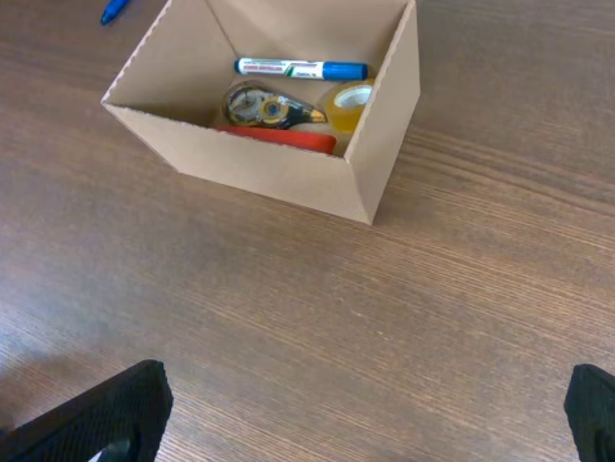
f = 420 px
Prompt: Which side should I shove the box seen at (176,76) from, right or left, so it slides out of the frame across the closer side edge?
Response: Right

Prompt: If you covered the half of the photo that does show the part of the box seen at (176,76), which half would stay visible, left or right?
Response: Right

